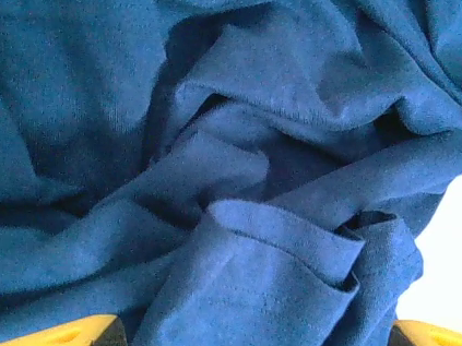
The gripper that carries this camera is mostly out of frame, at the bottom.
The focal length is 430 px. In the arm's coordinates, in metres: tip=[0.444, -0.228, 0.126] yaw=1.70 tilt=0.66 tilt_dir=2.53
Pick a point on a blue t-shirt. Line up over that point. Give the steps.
Blue t-shirt: pixel (238, 135)
Where the gripper would land: (185, 292)
Offset right in the image ≈ 0.034 m
Offset up in the image ≈ 0.055 m
Image right, in the arm's axes = (cos(yaw), sin(yaw)) = (cos(1.70), sin(1.70)) = (-0.129, 0.992)
Image up, in the arm's axes = (-sin(yaw), cos(yaw)) = (-0.992, -0.129)
Move = offset right × image right + offset up × image up = 0.034 × (-0.129, 0.992) + 0.055 × (-0.992, -0.129) = (-0.059, 0.027) m
Goal = tip + move = (0.444, -0.228) + (-0.059, 0.027) = (0.385, -0.201) m
Distance to move = √((-0.059)² + 0.027²) = 0.065 m
Lined up to begin with (within 0.02 m)? 0.065 ≥ 0.02, so no
